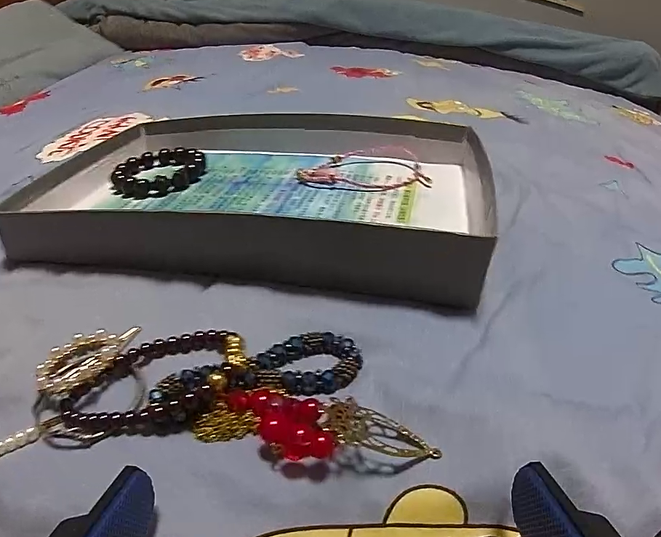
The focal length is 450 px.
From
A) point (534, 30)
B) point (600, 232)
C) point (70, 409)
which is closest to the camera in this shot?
point (70, 409)

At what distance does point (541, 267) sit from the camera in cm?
22.5

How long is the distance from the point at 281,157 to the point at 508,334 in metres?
0.251

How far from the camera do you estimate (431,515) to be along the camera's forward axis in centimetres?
11.3

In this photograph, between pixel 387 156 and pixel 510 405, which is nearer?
pixel 510 405

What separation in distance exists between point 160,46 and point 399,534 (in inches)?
53.99

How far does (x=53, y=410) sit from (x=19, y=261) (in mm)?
153

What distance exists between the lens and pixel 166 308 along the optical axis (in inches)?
7.56

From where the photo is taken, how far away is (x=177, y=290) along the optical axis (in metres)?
0.203

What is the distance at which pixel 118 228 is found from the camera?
20.8cm

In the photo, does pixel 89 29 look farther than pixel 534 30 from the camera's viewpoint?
Yes

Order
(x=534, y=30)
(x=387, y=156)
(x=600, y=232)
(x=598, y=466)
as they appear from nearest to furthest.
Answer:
(x=598, y=466) → (x=600, y=232) → (x=387, y=156) → (x=534, y=30)

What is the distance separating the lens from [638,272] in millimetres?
230

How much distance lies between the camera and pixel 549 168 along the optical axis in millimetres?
370

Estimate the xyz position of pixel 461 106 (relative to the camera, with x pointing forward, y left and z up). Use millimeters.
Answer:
(562, -173, 225)

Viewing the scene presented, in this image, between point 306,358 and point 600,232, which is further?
point 600,232

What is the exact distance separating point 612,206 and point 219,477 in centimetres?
34.6

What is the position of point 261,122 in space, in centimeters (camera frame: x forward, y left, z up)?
(36.4, 5.7, 12.5)

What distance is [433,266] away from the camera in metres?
0.183

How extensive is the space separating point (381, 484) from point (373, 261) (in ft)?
0.310

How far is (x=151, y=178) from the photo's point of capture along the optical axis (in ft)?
1.145

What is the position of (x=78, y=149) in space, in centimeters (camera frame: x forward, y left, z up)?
(43.1, 27.6, 14.4)

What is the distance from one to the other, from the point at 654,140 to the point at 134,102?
82.8 centimetres
